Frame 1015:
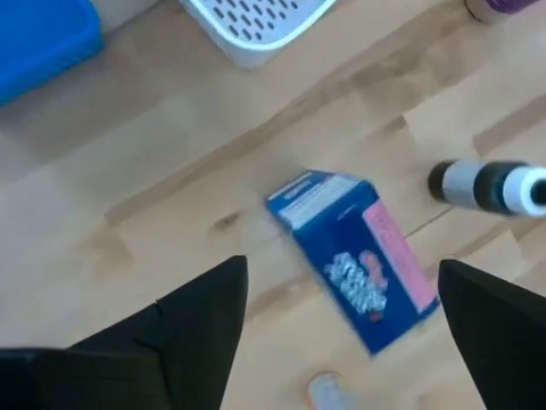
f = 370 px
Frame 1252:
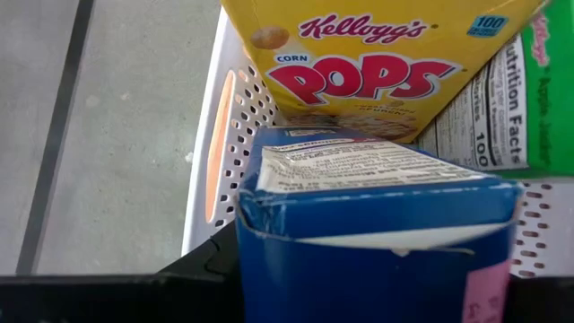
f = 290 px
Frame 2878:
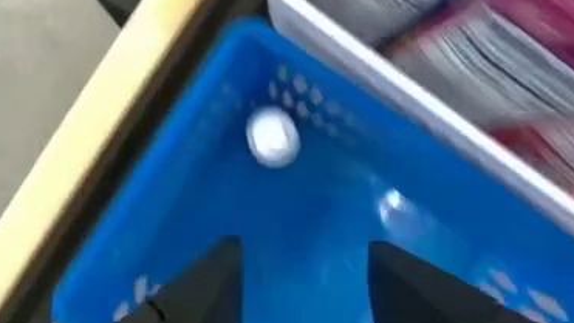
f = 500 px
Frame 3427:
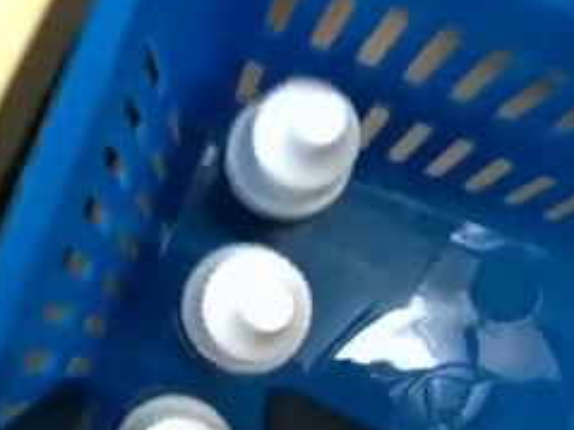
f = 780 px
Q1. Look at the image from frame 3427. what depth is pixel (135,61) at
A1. 93 millimeters

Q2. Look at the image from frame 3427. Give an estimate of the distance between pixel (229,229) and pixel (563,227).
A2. 58 millimeters

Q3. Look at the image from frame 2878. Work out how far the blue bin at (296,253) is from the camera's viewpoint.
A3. 208 millimeters

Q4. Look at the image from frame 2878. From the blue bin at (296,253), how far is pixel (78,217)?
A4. 88 millimeters

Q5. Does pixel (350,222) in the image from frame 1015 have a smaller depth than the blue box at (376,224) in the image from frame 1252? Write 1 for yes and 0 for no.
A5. 0

